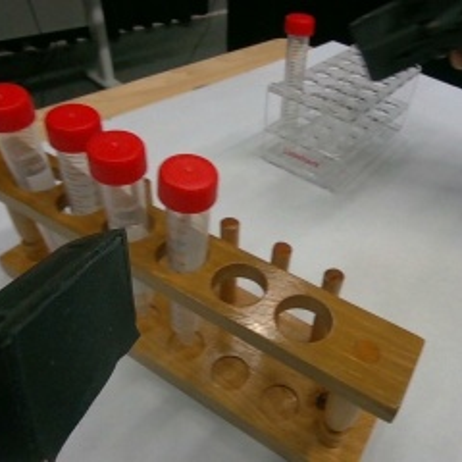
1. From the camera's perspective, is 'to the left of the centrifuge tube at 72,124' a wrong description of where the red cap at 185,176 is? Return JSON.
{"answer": "yes"}
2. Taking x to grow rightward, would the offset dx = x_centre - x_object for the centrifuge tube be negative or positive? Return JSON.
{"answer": "positive"}
